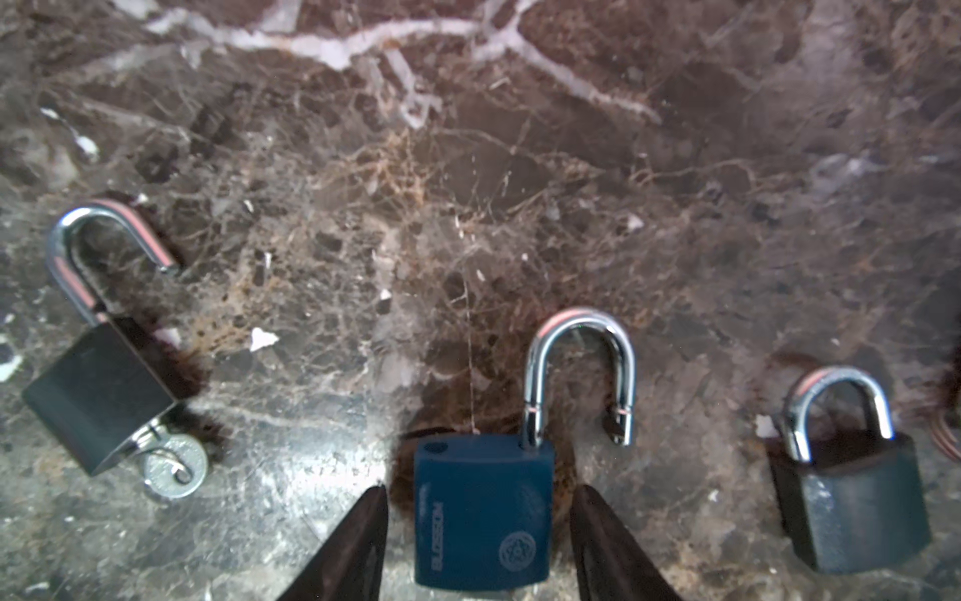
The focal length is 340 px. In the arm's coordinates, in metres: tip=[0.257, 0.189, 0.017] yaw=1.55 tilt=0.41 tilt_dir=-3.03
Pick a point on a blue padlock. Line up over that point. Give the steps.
Blue padlock: at (485, 477)
Where the gripper would land: (472, 504)
Gap right in the picture ≈ 0.004 m
Gap up in the picture ≈ 0.011 m
Picture right, in the arm's axes = (cos(yaw), sin(yaw)) = (cos(1.55), sin(1.55)) = (0.021, 1.000)
Picture up, in the arm's axes = (-sin(yaw), cos(yaw)) = (-1.000, 0.021)
Move = gap right × picture right + gap up × picture up = 0.004 × (0.021, 1.000) + 0.011 × (-1.000, 0.021) = (-0.011, 0.004) m
New position = tip + move = (0.257, 0.189) + (-0.011, 0.004) = (0.246, 0.193) m
Length of the move = √((-0.011)² + 0.004²) = 0.012 m
Lined up before the move (within 0.02 m)? 0.012 < 0.02, so yes
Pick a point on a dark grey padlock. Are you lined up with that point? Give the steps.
Dark grey padlock: at (849, 489)
Where the gripper would land: (472, 504)
Gap right in the picture ≈ 0.098 m
Gap up in the picture ≈ 0.008 m
Picture right, in the arm's axes = (cos(yaw), sin(yaw)) = (cos(1.55), sin(1.55)) = (0.021, 1.000)
Picture up, in the arm's axes = (-sin(yaw), cos(yaw)) = (-1.000, 0.021)
Move = gap right × picture right + gap up × picture up = 0.098 × (0.021, 1.000) + 0.008 × (-1.000, 0.021) = (-0.006, 0.098) m
New position = tip + move = (0.257, 0.189) + (-0.006, 0.098) = (0.251, 0.287) m
Length of the move = √((-0.006)² + 0.098²) = 0.098 m
Lined up (within 0.02 m)? 0.098 ≥ 0.02, so no
